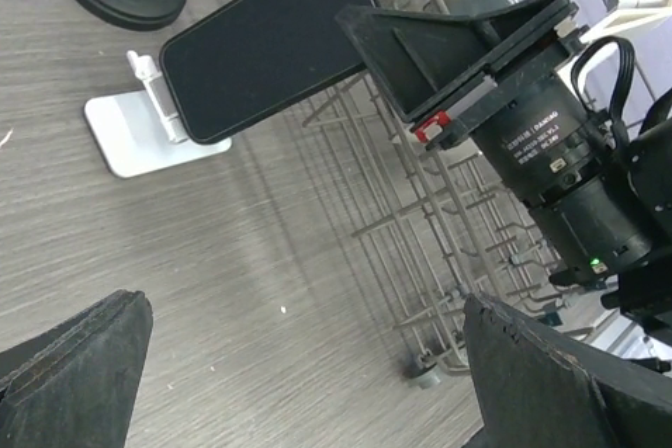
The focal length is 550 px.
In 3D, how far are the fingertips from the white phone stand at x=141, y=125 in centimetres?
Answer:
32.6 cm
